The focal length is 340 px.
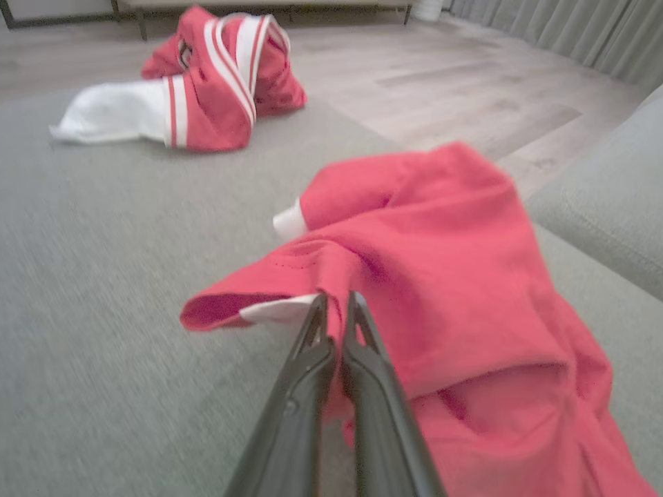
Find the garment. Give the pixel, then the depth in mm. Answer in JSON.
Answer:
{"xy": [444, 261], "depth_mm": 113}

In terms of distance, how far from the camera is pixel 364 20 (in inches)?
100.66

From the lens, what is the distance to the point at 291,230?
16.1cm

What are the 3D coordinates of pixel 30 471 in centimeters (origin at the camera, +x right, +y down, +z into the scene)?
(-11.7, 8.6, 12.0)

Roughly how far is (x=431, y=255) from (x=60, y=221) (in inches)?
8.96

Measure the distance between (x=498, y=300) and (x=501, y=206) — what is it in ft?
0.138

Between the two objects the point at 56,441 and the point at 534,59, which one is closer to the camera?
the point at 56,441

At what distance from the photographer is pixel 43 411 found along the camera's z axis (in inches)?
5.33

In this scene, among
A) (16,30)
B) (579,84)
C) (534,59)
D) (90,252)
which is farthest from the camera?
(534,59)

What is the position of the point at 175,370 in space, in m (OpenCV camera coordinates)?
(-0.071, 0.056, 0.151)

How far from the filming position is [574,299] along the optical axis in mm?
217

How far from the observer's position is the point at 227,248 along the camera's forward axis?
208mm

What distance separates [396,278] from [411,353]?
25mm

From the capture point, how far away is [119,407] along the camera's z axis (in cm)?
13.8

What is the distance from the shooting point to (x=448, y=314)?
101 millimetres

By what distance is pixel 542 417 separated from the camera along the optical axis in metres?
0.097

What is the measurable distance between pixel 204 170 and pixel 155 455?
201 millimetres

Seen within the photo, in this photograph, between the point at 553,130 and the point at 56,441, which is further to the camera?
the point at 553,130
